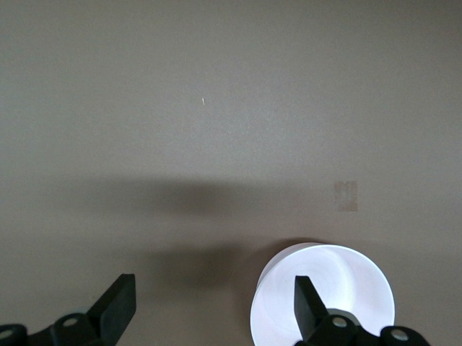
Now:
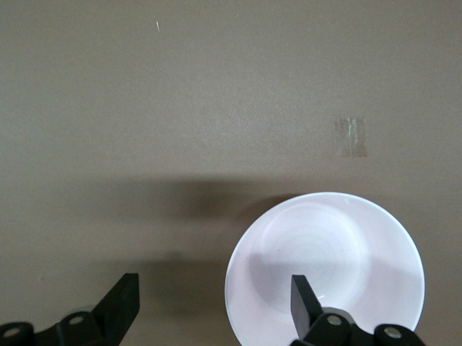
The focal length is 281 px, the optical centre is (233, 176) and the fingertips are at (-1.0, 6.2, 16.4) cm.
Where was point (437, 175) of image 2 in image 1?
[409, 229]
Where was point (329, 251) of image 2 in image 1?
[324, 282]
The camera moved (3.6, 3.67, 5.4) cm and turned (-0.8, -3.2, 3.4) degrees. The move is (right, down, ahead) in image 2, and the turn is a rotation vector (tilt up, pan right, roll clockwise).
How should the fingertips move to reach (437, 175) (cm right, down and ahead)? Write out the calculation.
In image 1: (409, 229)
Lens distortion: small
Without the rotation = (409, 229) rotated by (0.8, 3.2, -3.4) degrees = (434, 216)
Parallax in y = 216 - 175 = 41 px
Pixels from centre = 216 - 176 = 40 px
Depth = (focal length × move down - pixels from centre × move ahead) / parallax = (281 × 3.67 - 40 × 5.4) / 41 = (1031.27 - 216) / 41 = 815.27 / 41 = 19.9 cm
Right of the camera ≈ 14.7 cm
Down from the camera ≈ 0.0 cm
From the fingertips = (right, down, depth) - fingertips = (14.7, 0.0, 19.9) - (-1.0, 6.2, 16.4) = (15.7, -6.2, 3.5) cm
Between the fingers? no
